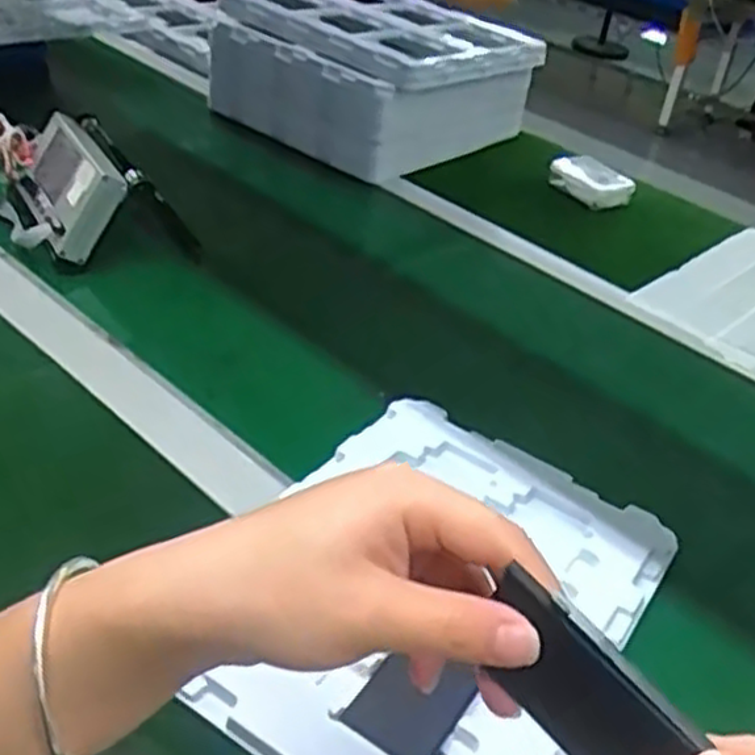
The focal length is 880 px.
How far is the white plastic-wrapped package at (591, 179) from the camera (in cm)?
110.1
